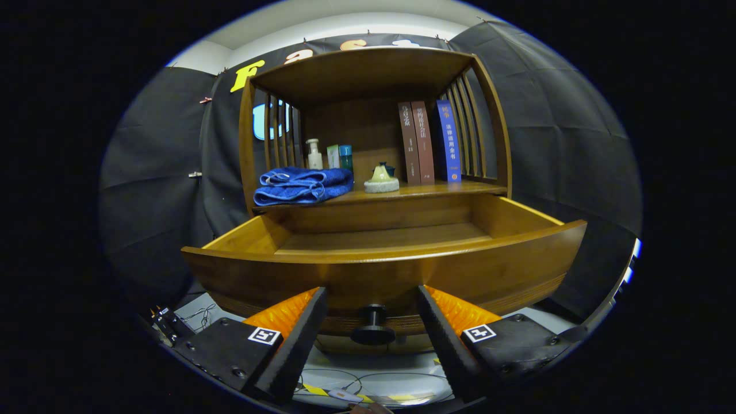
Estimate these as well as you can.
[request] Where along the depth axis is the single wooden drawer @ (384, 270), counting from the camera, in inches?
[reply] 5.0 in
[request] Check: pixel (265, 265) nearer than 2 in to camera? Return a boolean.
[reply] false
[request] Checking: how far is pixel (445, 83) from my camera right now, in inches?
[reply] 16.4 in
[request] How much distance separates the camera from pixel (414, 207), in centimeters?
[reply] 43.4 cm
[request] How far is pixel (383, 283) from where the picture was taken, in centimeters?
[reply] 13.1 cm
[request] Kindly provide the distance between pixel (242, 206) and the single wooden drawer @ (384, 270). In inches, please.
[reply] 49.2 in
